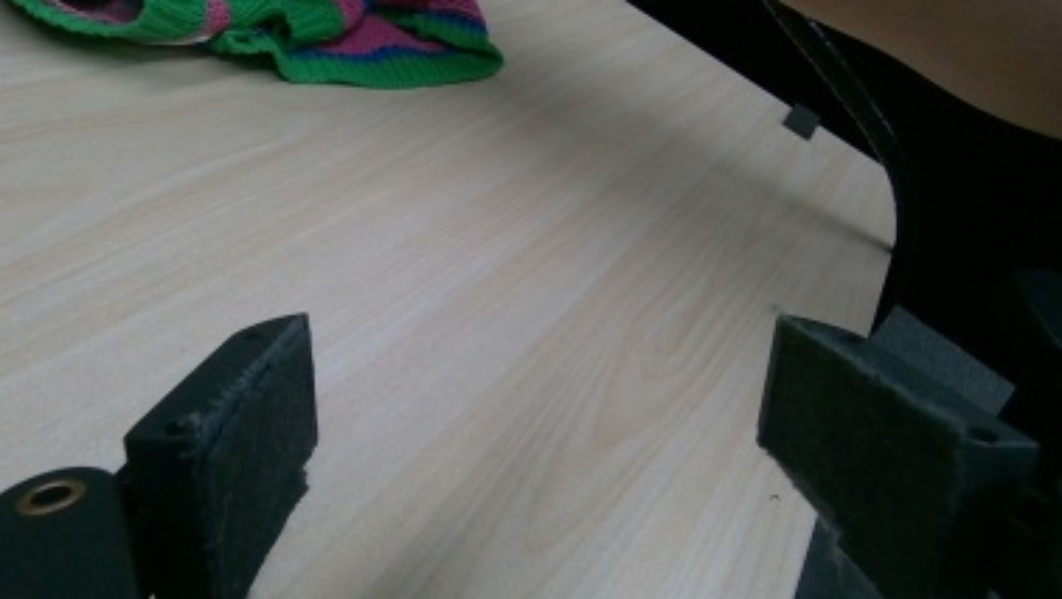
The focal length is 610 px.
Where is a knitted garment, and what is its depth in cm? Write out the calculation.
Pixel: (355, 29)
Edge pixels: (74, 30), (487, 30)
Apparent size = 487 − 74 = 413 px
Physical size ≈ 18.4 cm
Depth = focal length × physical size ÷ apparent size = 610 × 18.4 ÷ 413 = 27.2 cm
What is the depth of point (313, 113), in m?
0.245
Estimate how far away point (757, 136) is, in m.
0.375
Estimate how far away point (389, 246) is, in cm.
21.2
